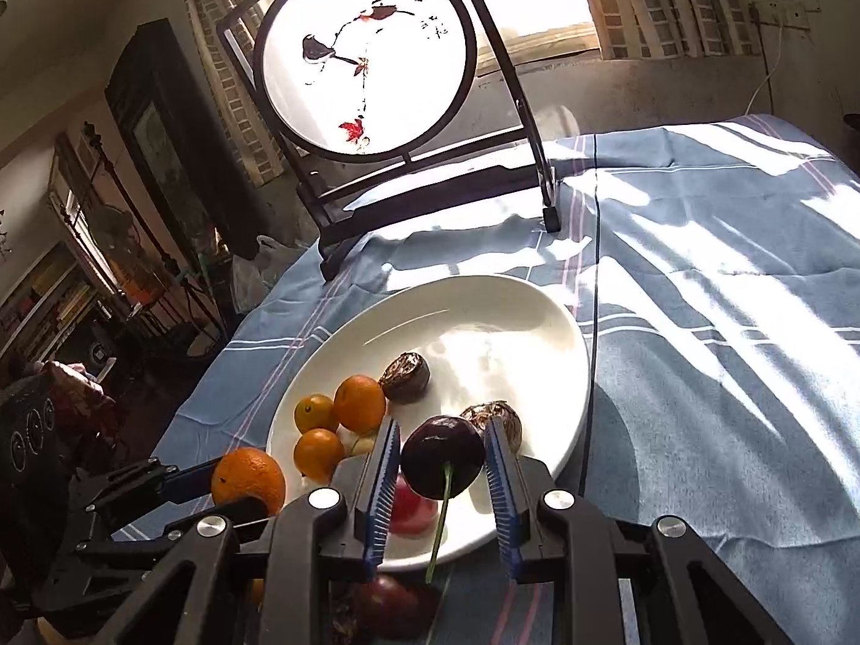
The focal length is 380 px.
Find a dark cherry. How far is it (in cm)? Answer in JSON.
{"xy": [443, 455], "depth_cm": 11.8}
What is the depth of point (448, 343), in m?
0.33
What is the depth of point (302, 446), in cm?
25.3
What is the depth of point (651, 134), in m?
0.50
